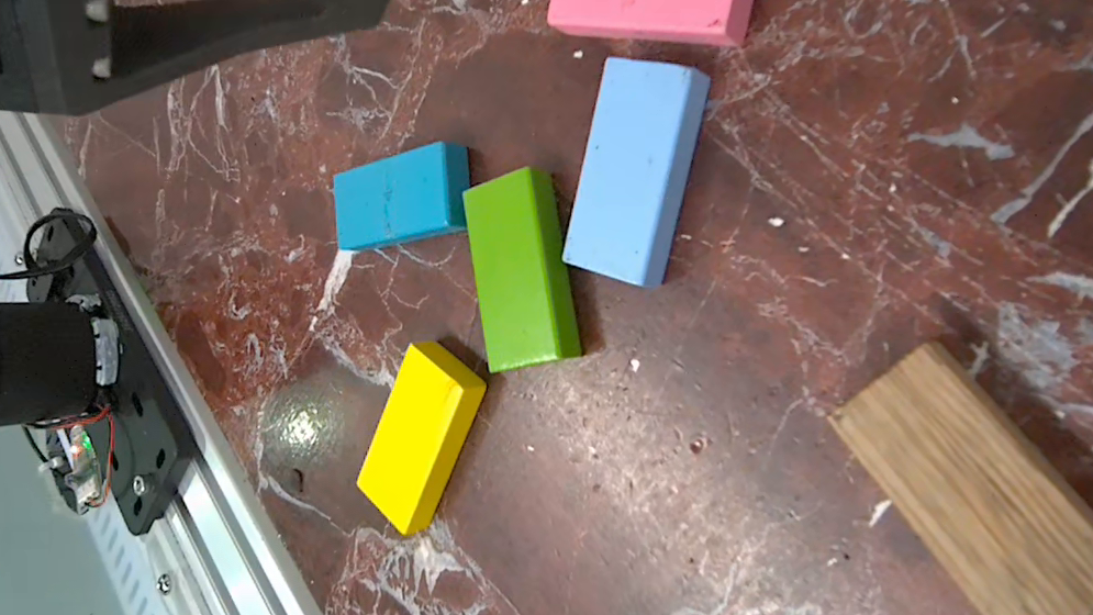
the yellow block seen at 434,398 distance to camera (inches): 10.5
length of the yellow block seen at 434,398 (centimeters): 6.4
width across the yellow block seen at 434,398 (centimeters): 3.3
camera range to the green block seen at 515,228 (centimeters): 24.5
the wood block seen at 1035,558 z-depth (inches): 6.3
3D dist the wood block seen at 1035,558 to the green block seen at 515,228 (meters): 0.155
